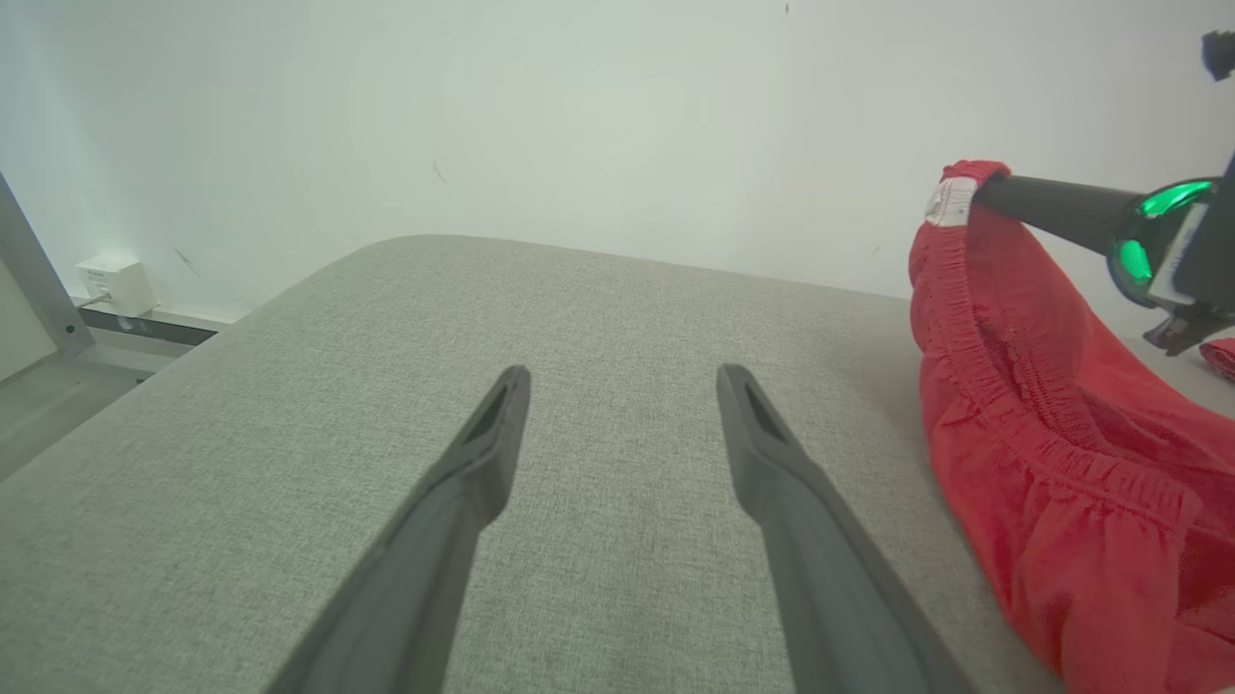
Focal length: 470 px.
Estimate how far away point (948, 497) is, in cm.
22.9
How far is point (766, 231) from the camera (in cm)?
61.6
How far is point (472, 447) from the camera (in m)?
0.085
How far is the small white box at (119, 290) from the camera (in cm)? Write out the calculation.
True span ≈ 11.0 cm
Edge pixels: (103, 255), (132, 316)
Apparent span = √((132 − 103)² + (316 − 255)²) = 68 px
Distance = focal length × true span / apparent span = 470 × 11.0 / 68 = 76.0 cm
